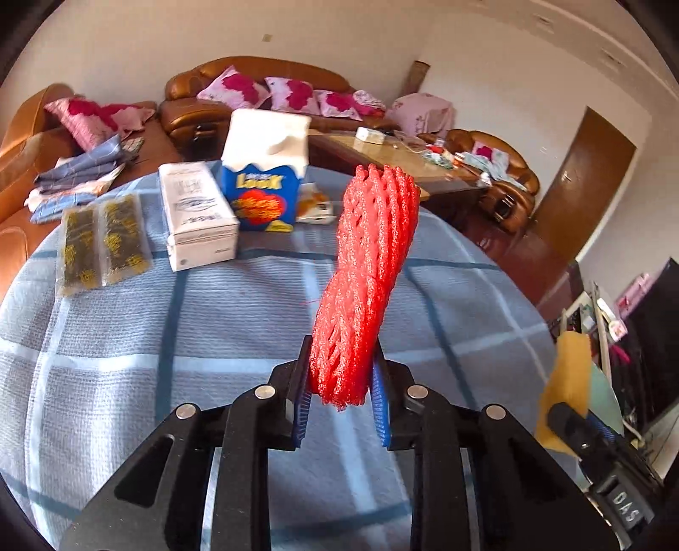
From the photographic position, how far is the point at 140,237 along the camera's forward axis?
0.188 meters

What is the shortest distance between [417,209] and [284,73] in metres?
2.592

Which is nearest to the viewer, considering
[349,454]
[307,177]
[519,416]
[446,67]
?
[349,454]

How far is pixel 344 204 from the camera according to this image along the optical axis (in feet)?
0.375

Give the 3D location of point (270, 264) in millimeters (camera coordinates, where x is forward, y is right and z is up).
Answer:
(213, -58, 12)

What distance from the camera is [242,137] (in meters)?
0.188

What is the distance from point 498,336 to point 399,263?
0.182 meters

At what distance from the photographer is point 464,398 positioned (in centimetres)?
16.9

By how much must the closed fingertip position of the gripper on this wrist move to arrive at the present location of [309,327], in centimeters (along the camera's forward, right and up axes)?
(5.3, -2.1, 0.0)

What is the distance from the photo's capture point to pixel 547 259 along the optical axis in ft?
7.667

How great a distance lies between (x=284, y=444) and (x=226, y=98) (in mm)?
2096

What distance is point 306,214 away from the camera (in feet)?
0.847

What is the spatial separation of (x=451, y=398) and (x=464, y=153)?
2981 millimetres

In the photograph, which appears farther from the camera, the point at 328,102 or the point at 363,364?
the point at 328,102

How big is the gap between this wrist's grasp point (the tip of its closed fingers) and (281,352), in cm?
5.1

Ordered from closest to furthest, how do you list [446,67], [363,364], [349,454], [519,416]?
[363,364]
[349,454]
[519,416]
[446,67]

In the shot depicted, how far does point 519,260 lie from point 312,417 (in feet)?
8.018

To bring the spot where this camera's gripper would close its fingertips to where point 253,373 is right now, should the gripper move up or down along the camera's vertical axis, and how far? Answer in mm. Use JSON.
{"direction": "down", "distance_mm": 23}

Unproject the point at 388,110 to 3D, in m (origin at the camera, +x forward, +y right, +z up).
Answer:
(3.114, 0.686, 2.378)

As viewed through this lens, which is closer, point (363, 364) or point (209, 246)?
point (363, 364)

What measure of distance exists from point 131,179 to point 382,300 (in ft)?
2.938

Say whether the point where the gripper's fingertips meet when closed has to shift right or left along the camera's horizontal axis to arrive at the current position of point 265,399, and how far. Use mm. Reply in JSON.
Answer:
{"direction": "left", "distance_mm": 23}

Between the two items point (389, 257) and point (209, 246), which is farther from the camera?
point (209, 246)

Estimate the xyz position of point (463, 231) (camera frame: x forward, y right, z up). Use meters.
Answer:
(1.875, 0.966, 0.370)

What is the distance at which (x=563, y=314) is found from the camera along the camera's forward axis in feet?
4.248

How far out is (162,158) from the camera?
30.51 inches

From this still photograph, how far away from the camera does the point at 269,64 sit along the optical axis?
174.5 centimetres
